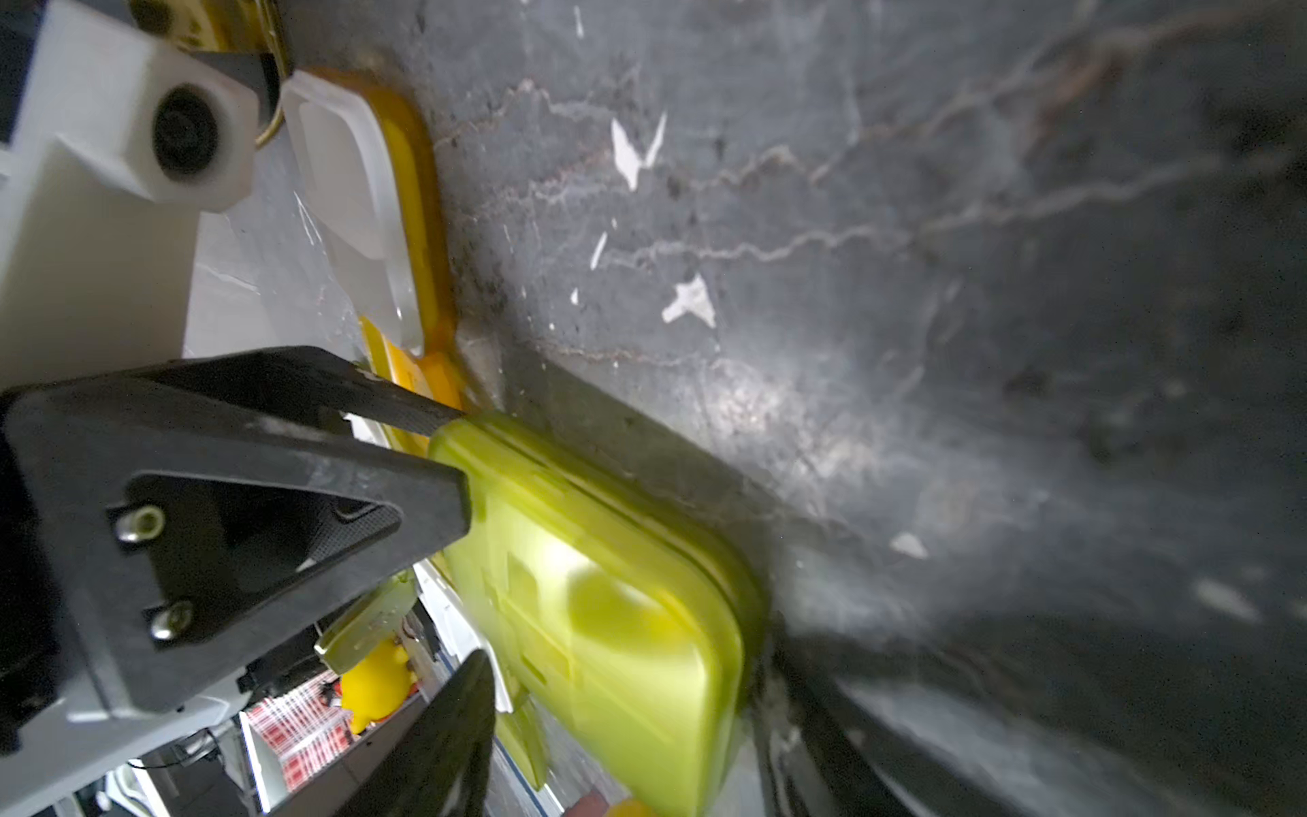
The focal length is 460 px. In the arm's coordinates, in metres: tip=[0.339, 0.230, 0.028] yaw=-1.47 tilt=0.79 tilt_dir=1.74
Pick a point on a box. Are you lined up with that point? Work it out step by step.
Box: pixel (601, 601)
Going straight down, the gripper lands at: (632, 670)
Gap right in the picture: about -0.009 m
Gap up in the picture: about 0.012 m
Picture right, in the arm's axes = (cos(yaw), sin(yaw)) = (cos(-1.47), sin(-1.47)) = (0.101, -0.995)
Picture up, in the arm's axes = (-sin(yaw), cos(yaw)) = (0.995, 0.101)
Move = gap right * picture right + gap up * picture up = -0.009 * (0.101, -0.995) + 0.012 * (0.995, 0.101) = (0.011, 0.010) m
Goal = tip + move = (0.339, 0.230) + (0.011, 0.010) = (0.350, 0.240) m
Distance to move = sqrt(0.011^2 + 0.010^2) = 0.015 m
Lined up (within 0.02 m)? 0.015 < 0.02, so yes
